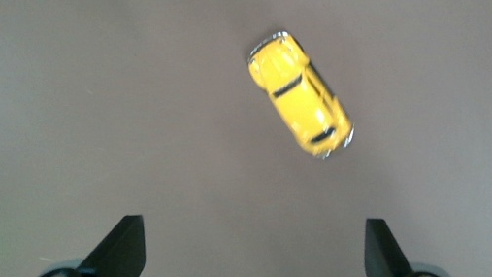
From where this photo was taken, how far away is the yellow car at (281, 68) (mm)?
301
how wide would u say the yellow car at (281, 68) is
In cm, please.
4.4
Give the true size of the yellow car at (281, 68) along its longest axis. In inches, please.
4.3
